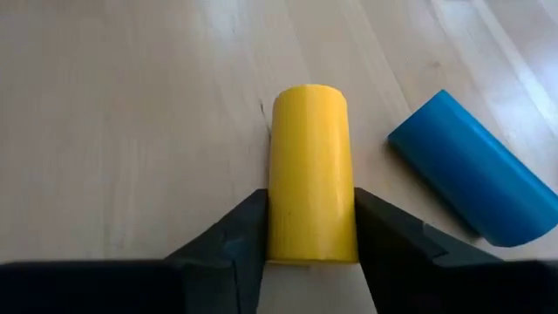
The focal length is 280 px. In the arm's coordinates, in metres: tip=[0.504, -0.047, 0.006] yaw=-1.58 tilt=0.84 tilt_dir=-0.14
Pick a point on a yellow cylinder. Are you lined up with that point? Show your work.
Yellow cylinder: at (310, 166)
Spot straight below the gripper: (305, 202)
Offset right in the image ≈ -0.003 m
Offset up in the image ≈ 0.005 m
Image right, in the arm's axes = (cos(yaw), sin(yaw)) = (cos(-1.58), sin(-1.58)) = (-0.009, -1.000)
Image up, in the arm's axes = (-sin(yaw), cos(yaw)) = (1.000, -0.009)
Move = offset right · image right + offset up · image up = -0.003 · (-0.009, -1.000) + 0.005 · (1.000, -0.009) = (0.005, 0.003) m
New position = tip + move = (0.504, -0.047) + (0.005, 0.003) = (0.509, -0.044) m
Length of the move = √(0.005² + 0.003²) = 0.006 m
Lined up (within 0.02 m)? 0.006 < 0.02, so yes
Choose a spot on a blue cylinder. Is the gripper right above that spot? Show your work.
Blue cylinder: at (467, 170)
Spot straight below the gripper: (305, 202)
Offset right in the image ≈ 0.056 m
Offset up in the image ≈ 0.009 m
Image right, in the arm's axes = (cos(yaw), sin(yaw)) = (cos(-1.58), sin(-1.58)) = (-0.009, -1.000)
Image up, in the arm's axes = (-sin(yaw), cos(yaw)) = (1.000, -0.009)
Move = offset right · image right + offset up · image up = 0.056 · (-0.009, -1.000) + 0.009 · (1.000, -0.009) = (0.008, -0.056) m
New position = tip + move = (0.504, -0.047) + (0.008, -0.056) = (0.512, -0.103) m
Length of the move = √(0.008² + (-0.056)²) = 0.057 m
Lined up (within 0.02 m)? 0.057 ≥ 0.02, so no
